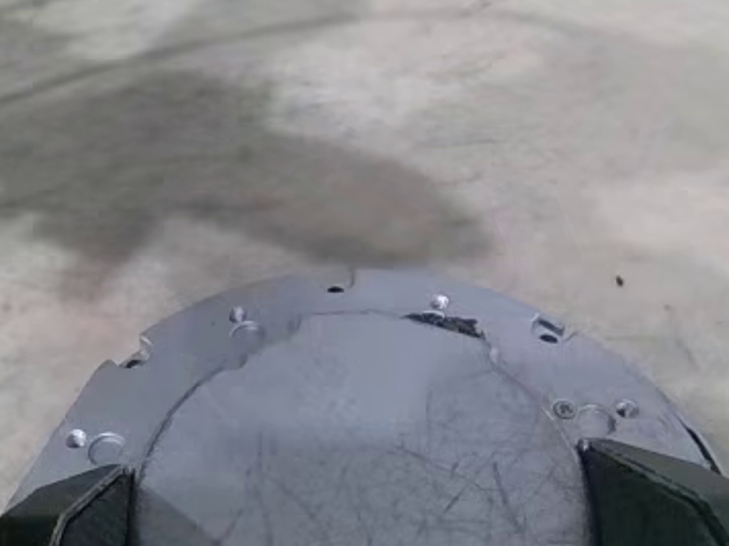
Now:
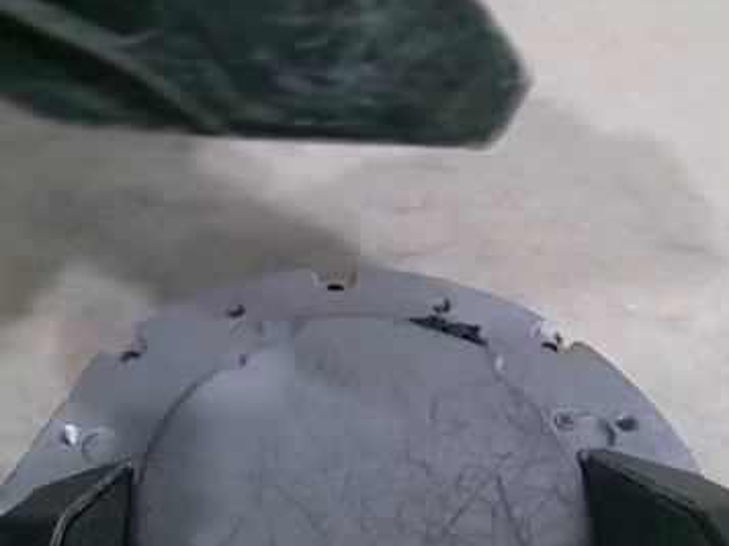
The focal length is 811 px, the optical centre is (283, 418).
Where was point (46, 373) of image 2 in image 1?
hidden
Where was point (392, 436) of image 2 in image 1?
moved
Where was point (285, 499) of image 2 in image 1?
moved
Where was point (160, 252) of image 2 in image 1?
[228, 251]
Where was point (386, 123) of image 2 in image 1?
moved
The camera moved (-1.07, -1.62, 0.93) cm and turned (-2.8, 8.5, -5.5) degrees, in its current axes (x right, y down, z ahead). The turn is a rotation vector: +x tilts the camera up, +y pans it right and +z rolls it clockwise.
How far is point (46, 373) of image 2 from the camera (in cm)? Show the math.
In image 1: hidden, so can't triangulate
Depth by eye ≈ 17.1 cm
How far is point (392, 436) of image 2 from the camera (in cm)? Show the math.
In image 1: it moved, so can't triangulate
Depth by eye ≈ 10.8 cm
